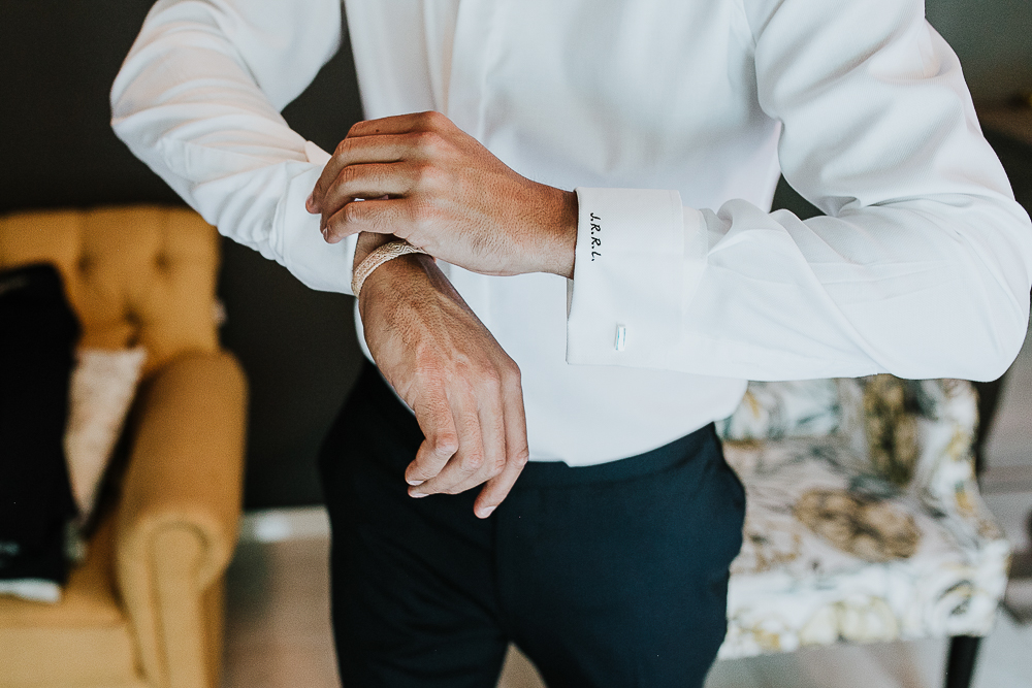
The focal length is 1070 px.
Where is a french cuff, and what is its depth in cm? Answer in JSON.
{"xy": [629, 276], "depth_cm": 71.6}
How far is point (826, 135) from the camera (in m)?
0.753
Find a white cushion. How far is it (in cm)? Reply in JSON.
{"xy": [97, 415], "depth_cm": 174.4}
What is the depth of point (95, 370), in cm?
179.4
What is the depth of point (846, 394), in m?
1.970
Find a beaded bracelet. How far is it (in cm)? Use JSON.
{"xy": [380, 260], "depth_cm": 79.7}
